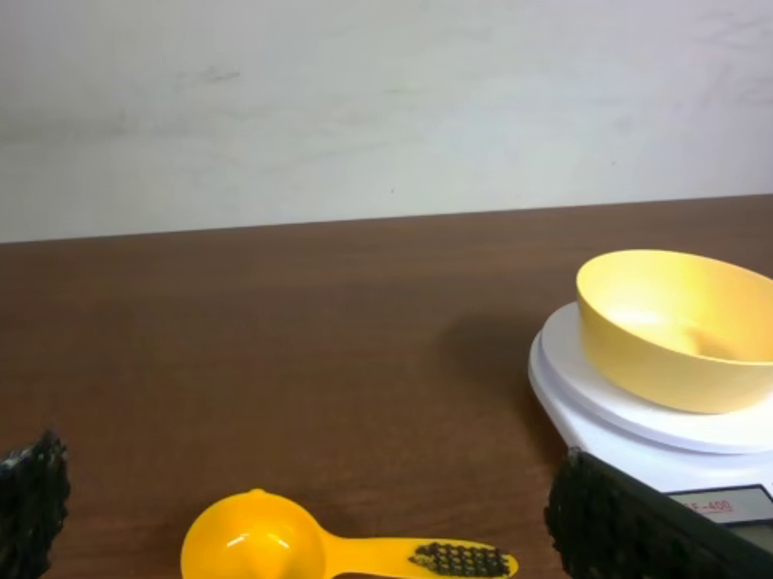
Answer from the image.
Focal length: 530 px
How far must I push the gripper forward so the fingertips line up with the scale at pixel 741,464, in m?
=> 0.131 m.
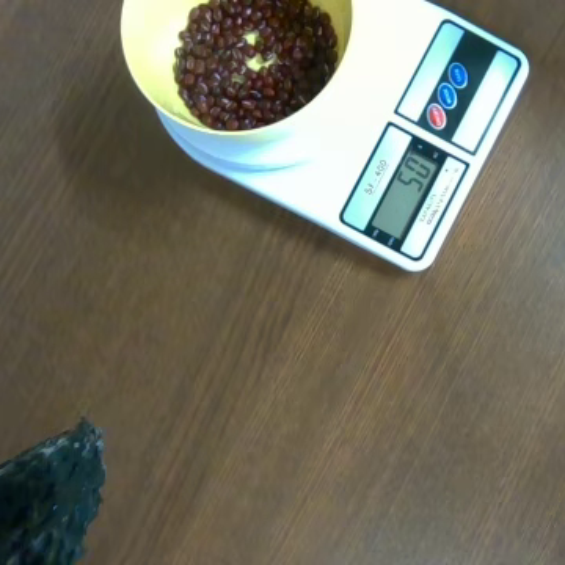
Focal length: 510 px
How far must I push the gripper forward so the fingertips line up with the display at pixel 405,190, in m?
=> 0.229 m.
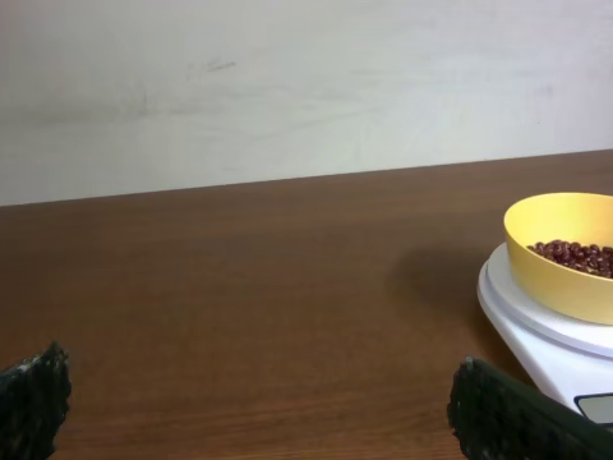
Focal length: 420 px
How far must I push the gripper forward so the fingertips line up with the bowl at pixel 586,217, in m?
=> 0.234 m.
